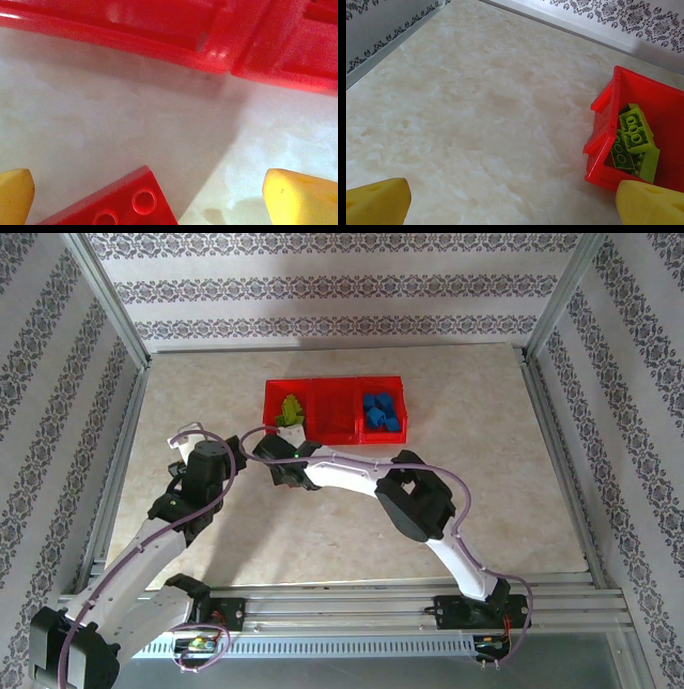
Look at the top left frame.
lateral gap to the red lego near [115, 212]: 0.013 metres to the left
